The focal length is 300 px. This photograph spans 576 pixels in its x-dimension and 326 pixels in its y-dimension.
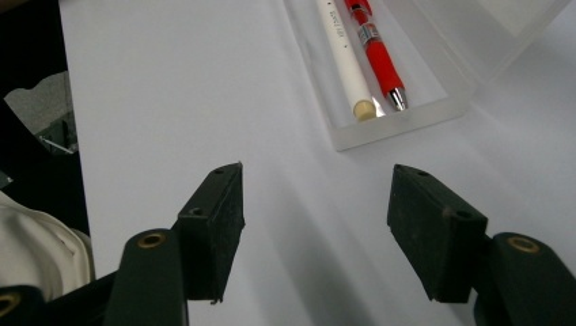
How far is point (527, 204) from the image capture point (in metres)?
0.124

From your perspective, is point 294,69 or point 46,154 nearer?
point 294,69

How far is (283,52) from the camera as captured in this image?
20.8cm

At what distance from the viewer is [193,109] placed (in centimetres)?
19.9

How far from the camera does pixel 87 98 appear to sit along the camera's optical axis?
23.4cm

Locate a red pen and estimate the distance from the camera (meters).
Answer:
(375, 46), 0.173 meters

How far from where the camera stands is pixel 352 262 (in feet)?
0.421

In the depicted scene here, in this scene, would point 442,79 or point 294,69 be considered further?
point 294,69

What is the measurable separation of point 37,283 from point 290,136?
0.247 m

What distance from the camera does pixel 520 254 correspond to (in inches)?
2.41

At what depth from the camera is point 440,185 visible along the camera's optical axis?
0.082m

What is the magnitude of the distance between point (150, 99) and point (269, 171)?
0.385 feet

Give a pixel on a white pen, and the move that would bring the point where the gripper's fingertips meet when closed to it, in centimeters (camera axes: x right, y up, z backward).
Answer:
[344, 55], offset (2.5, 7.0, -6.1)

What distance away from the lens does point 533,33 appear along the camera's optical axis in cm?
11.4

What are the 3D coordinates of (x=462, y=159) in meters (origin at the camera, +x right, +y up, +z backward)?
(0.083, 0.002, -0.140)

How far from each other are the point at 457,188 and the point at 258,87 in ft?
0.425

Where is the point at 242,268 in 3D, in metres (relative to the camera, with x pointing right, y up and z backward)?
(-0.021, -0.049, -0.138)

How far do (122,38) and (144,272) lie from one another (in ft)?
0.916

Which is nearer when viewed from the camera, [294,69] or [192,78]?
[294,69]
